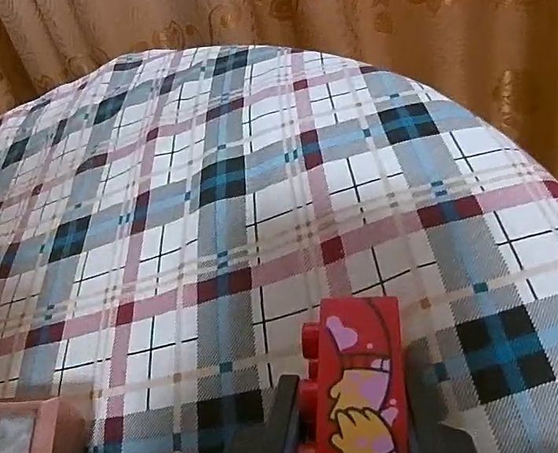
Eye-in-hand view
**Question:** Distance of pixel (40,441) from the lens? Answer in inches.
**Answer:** 4.7in.

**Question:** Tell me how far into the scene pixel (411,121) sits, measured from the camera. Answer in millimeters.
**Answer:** 190mm.

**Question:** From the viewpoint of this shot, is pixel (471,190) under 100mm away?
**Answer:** Nope.

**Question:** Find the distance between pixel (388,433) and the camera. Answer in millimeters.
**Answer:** 89mm.

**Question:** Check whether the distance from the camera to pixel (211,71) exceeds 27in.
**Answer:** Nope.

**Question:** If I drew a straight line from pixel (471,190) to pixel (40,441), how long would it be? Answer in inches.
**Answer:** 6.3in.

